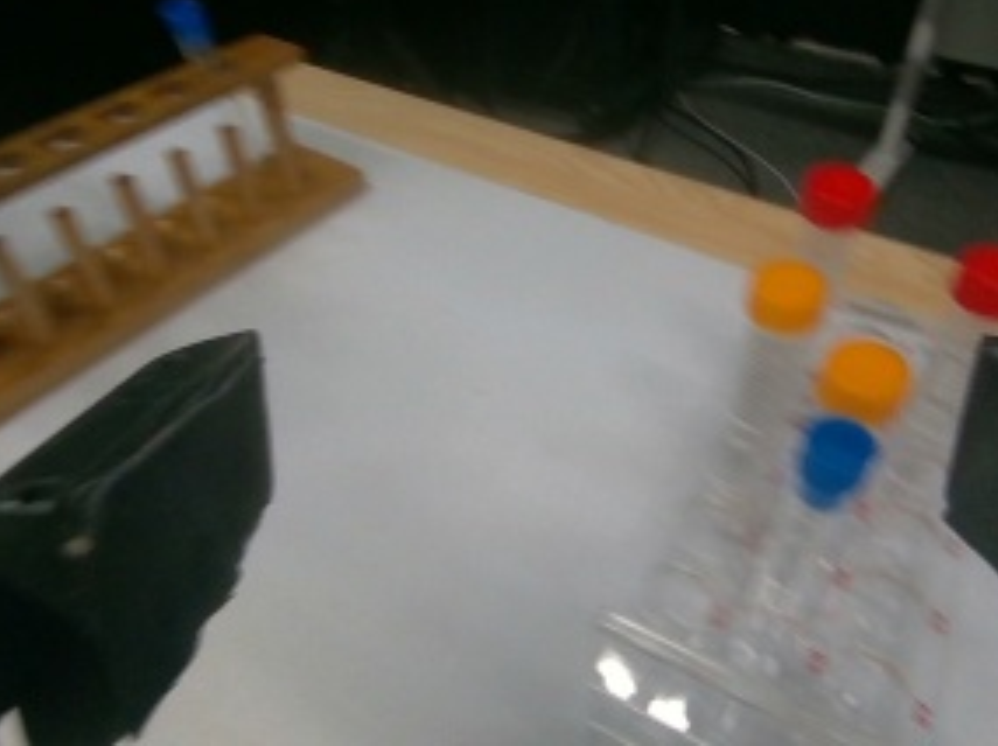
What's the span of the blue cap near <838, 457> along its longest direction, in cm? Answer in JSON. -> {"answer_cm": 2.0}
Edge to edge, how wide is the blue cap near <838, 457>, in cm? Answer in JSON. -> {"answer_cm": 1.4}
What's the range from the camera to the blue cap near <838, 457>, in cm? Answer in JSON. -> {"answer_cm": 16.9}
